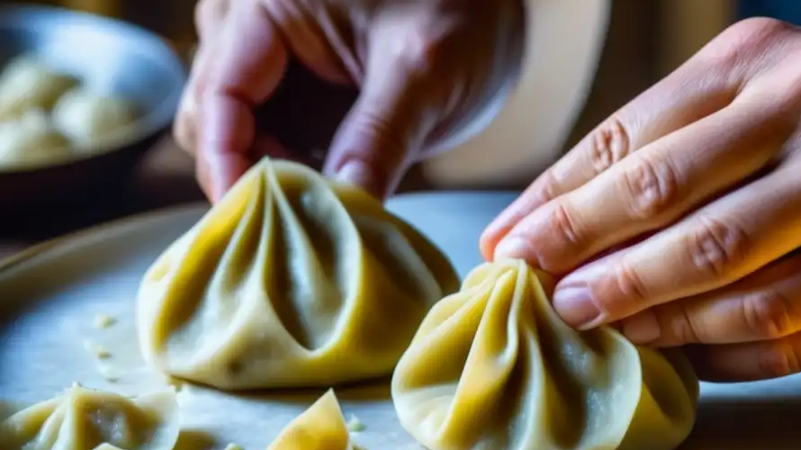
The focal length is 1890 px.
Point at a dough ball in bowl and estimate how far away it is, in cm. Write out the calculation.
Location: (93, 116)
Edges: (51, 114), (135, 119)
Size in the image = √((135 − 51)² + (119 − 114)²) = 84 px
True size ≈ 3.4 cm
Distance from the camera = focal length × true size / size in the image = 1890 × 3.4 / 84 = 76.5 cm
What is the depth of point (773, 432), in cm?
54.1
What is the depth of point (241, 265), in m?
0.596
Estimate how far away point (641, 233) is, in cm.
53.5
